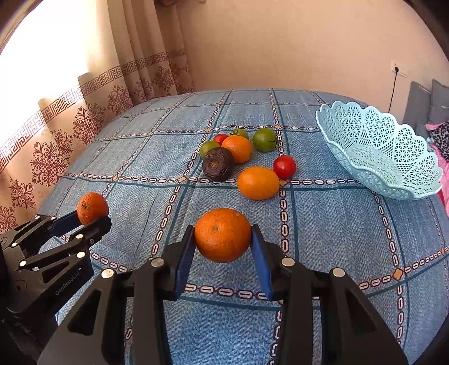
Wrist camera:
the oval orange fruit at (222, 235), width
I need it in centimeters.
4
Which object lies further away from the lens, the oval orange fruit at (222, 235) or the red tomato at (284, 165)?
red tomato
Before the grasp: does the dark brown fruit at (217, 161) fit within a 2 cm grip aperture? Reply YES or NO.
NO
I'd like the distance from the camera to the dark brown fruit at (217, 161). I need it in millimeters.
204
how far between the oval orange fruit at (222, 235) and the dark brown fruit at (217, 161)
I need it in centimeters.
12
